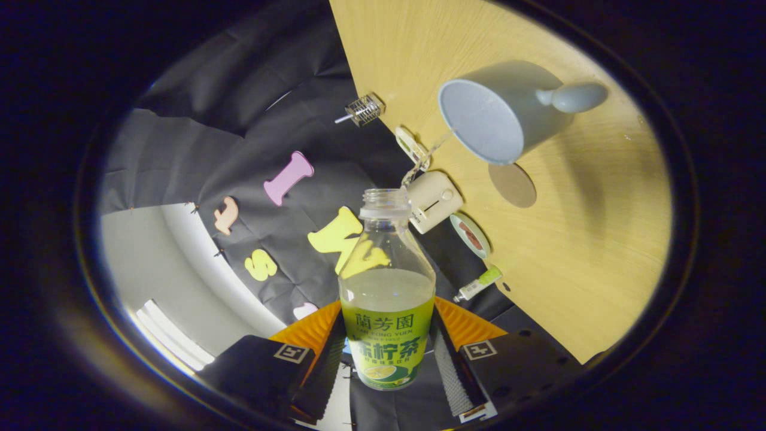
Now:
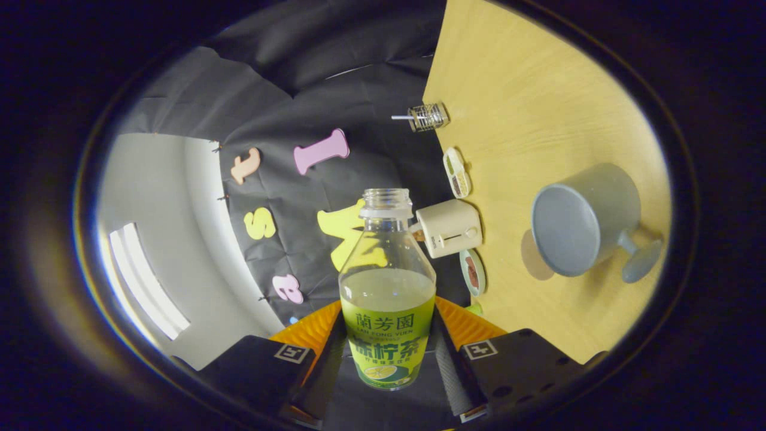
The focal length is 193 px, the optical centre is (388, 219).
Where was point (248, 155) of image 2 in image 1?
[224, 206]
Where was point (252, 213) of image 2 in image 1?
[250, 257]
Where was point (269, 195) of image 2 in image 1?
[258, 236]
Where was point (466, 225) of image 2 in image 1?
[439, 189]
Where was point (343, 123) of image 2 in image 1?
[298, 144]
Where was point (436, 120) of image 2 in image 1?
[373, 108]
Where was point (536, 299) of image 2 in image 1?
[543, 231]
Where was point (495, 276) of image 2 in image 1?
[492, 228]
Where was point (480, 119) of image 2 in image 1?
[404, 91]
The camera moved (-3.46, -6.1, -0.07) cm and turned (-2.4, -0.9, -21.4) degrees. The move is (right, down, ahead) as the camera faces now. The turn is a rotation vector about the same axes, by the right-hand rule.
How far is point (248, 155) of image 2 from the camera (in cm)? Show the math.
In image 1: (224, 206)
Lens distortion: too large to triangulate
Depth by eye ≈ 85.2 cm
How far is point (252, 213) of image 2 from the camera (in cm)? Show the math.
In image 1: (250, 257)
Lens distortion: too large to triangulate
Depth by eye ≈ 90.6 cm
